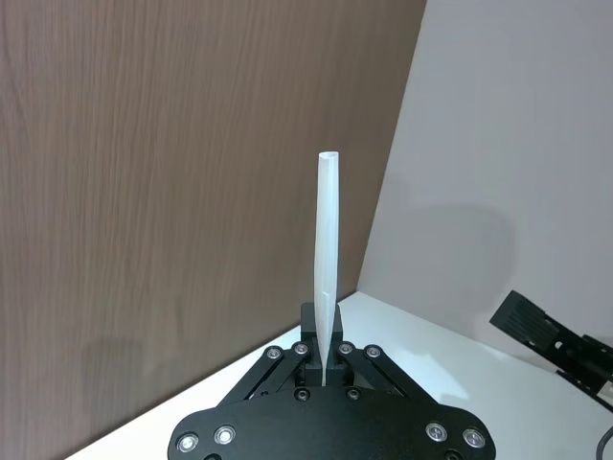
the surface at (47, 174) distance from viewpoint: 10.3 inches
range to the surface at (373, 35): 22.1 inches
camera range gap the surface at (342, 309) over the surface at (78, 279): 17.9 inches
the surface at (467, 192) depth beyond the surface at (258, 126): 10.7 inches
